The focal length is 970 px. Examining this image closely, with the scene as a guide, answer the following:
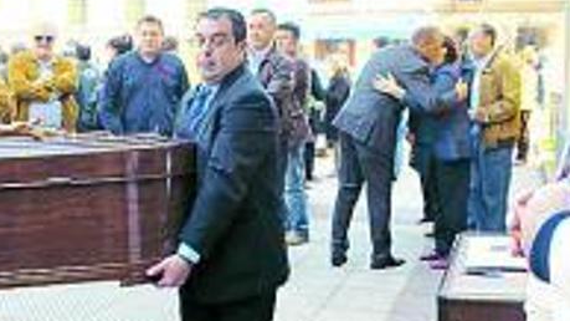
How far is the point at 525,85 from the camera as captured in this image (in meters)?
16.5

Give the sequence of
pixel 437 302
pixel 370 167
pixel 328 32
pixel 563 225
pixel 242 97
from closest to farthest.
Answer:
pixel 563 225 < pixel 437 302 < pixel 242 97 < pixel 370 167 < pixel 328 32

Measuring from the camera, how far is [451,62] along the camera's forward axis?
7.38 m

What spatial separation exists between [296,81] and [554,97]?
833 cm

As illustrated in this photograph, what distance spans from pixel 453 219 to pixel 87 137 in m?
3.98

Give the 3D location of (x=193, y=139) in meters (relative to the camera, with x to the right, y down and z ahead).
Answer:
(-0.29, -0.07, 3.10)

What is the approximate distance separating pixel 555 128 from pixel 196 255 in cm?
1018

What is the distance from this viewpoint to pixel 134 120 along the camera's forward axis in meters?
6.74

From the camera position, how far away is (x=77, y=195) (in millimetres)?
2613

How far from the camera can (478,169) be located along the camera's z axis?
716 cm

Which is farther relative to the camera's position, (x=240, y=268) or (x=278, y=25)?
(x=278, y=25)

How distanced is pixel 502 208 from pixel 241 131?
14.5ft

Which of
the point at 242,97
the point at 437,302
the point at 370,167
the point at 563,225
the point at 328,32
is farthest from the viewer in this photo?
the point at 328,32

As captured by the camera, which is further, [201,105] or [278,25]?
[278,25]

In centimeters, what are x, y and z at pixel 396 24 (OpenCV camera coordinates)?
(334, -408, 2913)

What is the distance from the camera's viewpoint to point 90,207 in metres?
2.63

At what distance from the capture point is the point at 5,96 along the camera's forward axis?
21.6 feet

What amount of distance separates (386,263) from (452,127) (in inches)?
40.5

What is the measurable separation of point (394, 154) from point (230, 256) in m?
3.73

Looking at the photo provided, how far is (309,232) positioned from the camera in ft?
26.3

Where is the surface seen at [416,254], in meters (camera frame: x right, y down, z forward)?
(0.97, 0.69, 7.22)

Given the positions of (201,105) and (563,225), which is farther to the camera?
(201,105)

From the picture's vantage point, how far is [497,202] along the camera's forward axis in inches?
280
